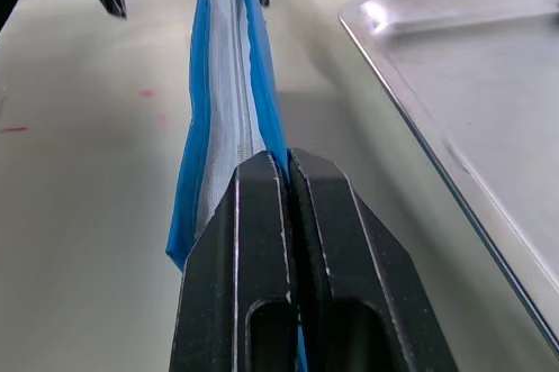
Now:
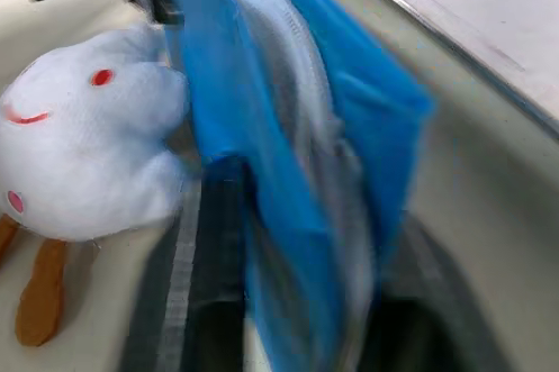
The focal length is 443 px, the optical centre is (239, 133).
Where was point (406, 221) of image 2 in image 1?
on the gripper
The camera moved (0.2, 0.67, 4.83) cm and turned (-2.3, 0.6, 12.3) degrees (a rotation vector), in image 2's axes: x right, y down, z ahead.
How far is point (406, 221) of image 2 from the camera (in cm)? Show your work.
Same point in image 1: it moves with the camera, so can't triangulate
Estimated depth ≈ 6.5 cm
